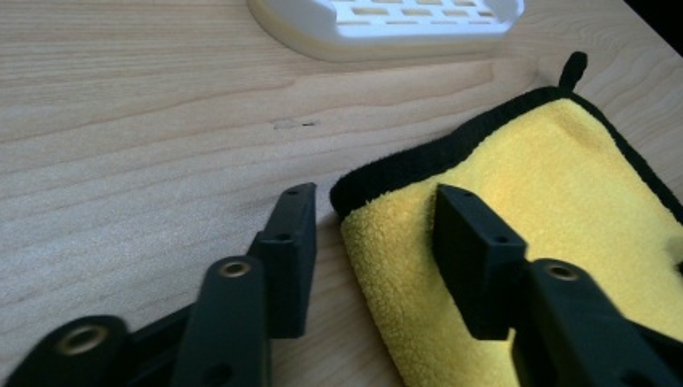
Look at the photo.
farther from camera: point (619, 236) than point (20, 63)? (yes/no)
yes
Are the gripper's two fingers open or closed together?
Open, with a gap between
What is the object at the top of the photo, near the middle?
It is a white plastic item with rows of slots in it.
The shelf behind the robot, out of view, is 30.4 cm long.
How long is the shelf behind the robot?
The shelf behind the robot is 30.4 cm long.
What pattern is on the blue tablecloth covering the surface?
There is no blue tablecloth; the surface is bare, light-coloured wood grain.
